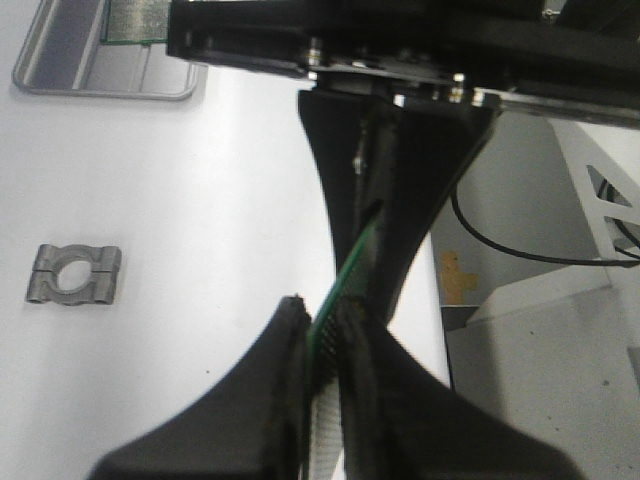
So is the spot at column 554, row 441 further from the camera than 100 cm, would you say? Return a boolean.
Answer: False
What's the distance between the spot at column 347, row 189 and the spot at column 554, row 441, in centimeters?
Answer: 56.5 cm.
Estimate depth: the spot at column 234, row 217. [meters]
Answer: 0.358 m.
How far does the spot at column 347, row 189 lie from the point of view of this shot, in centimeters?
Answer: 14.9 cm.
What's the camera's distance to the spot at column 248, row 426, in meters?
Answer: 0.063 m.
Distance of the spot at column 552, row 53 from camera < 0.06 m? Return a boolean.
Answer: False
